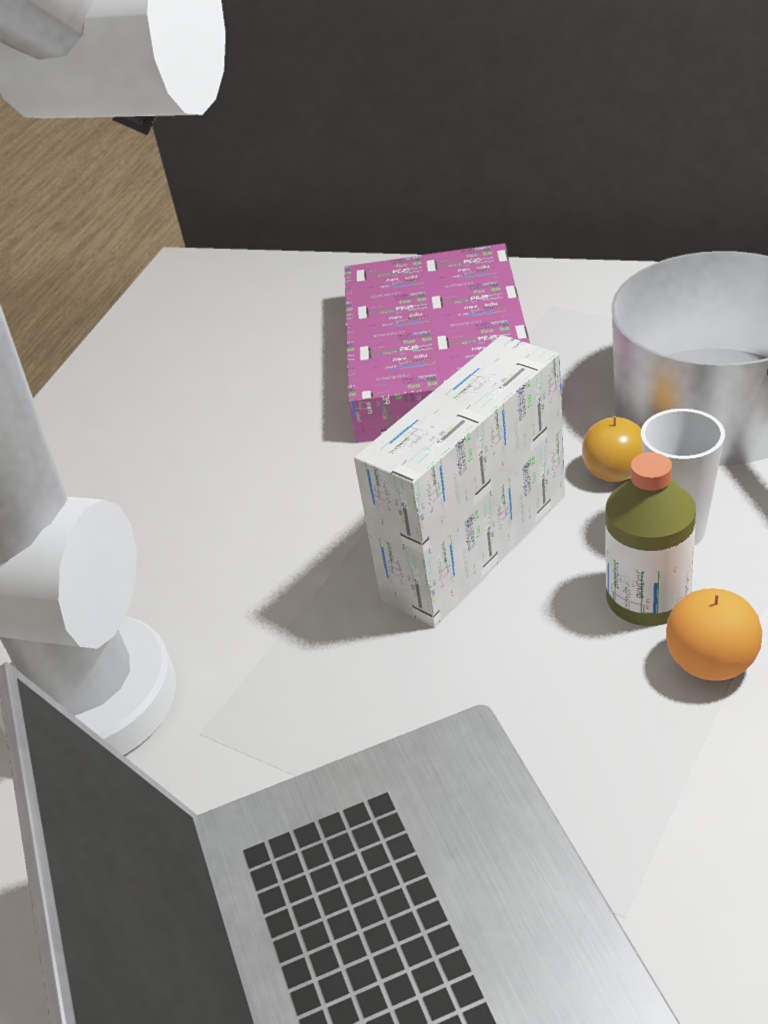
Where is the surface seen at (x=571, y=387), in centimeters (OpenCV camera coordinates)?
(19.6, -13.0, 119.8)

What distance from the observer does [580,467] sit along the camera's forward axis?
1098mm

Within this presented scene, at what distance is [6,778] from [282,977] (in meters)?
0.302

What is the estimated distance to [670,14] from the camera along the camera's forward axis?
124.8 cm

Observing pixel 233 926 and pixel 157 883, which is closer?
pixel 157 883

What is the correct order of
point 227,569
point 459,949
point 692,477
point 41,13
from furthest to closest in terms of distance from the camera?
point 227,569, point 692,477, point 459,949, point 41,13

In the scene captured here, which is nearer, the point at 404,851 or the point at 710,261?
the point at 404,851

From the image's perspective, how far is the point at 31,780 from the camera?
63.1 centimetres

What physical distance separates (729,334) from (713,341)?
0.060ft

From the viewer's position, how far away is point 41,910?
1.844 feet

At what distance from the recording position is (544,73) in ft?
4.368

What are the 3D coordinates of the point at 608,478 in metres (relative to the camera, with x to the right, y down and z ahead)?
(0.207, -0.031, 1.057)

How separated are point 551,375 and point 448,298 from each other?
325mm

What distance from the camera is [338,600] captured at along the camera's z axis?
1006 millimetres

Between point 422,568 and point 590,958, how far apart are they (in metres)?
0.326

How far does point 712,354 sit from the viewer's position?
3.942 feet

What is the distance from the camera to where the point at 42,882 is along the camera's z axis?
574mm
